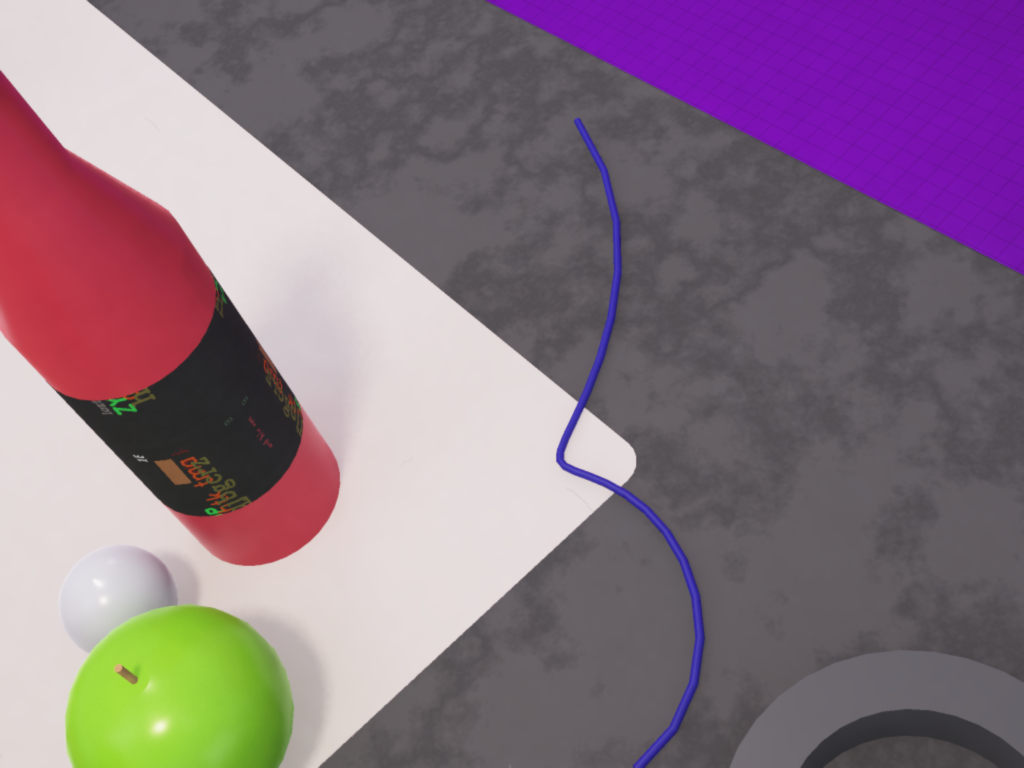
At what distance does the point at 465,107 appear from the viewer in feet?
1.910

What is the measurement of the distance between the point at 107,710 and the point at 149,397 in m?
0.094

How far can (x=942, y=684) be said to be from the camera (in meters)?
0.370

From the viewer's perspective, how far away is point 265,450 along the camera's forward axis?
429 mm

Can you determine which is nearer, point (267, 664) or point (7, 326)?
point (7, 326)

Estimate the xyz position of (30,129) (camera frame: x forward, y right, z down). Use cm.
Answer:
(32.7, -12.3, -6.5)

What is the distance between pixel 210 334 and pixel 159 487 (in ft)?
0.225

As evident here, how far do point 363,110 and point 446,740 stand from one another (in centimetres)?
30.6

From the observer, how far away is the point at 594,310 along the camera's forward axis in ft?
1.648

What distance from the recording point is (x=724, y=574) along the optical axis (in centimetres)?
42.9

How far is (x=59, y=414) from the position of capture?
53.5cm

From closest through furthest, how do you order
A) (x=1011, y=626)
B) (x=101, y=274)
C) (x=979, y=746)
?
(x=101, y=274)
(x=979, y=746)
(x=1011, y=626)

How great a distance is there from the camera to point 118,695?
381mm

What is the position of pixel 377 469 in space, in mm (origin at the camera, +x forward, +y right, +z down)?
(484, -51, 32)

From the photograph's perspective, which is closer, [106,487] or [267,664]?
[267,664]

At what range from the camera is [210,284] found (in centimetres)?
39.0

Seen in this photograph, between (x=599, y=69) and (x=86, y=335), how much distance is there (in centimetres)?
29.9
